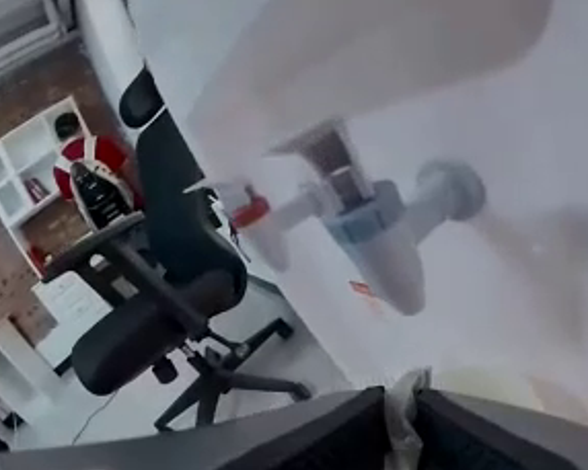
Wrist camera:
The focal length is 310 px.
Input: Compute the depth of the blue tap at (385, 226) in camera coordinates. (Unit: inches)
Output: 3.3 in.
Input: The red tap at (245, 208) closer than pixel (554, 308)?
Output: Nope.
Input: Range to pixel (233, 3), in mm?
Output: 144 mm.
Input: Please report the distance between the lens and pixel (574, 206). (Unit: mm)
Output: 71 mm.
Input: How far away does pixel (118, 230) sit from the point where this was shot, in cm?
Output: 67.2 cm.
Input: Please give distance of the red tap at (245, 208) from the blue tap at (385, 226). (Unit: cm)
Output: 11.2 cm.
